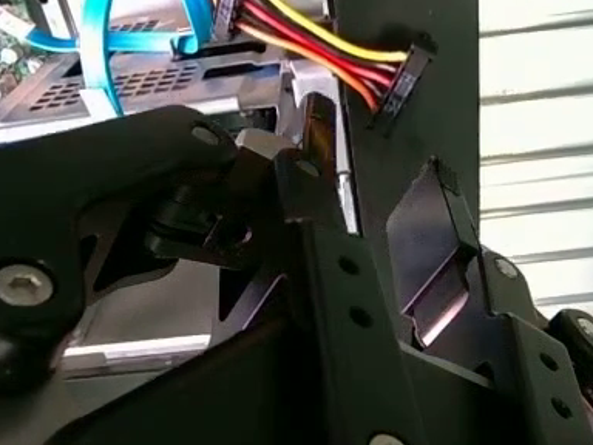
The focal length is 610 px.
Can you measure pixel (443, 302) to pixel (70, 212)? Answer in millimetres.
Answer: Best guess: 74mm.
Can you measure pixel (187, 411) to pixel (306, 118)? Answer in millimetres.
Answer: Best guess: 86mm.
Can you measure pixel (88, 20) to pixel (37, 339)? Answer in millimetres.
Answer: Best guess: 118mm.
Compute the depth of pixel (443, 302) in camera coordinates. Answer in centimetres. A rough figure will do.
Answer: 12cm from the camera.
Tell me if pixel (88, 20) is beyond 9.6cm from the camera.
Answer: yes
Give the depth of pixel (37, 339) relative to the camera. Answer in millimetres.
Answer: 66mm from the camera.
